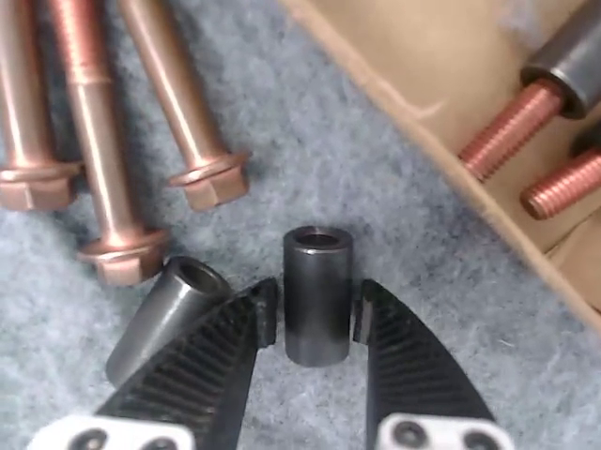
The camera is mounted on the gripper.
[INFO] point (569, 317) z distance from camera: 14 centimeters.
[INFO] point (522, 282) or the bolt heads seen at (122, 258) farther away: Point (522, 282).
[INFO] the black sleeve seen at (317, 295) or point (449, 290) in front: The black sleeve seen at (317, 295).
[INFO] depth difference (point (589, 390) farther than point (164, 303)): 4 centimeters.
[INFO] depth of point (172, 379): 9 centimeters.
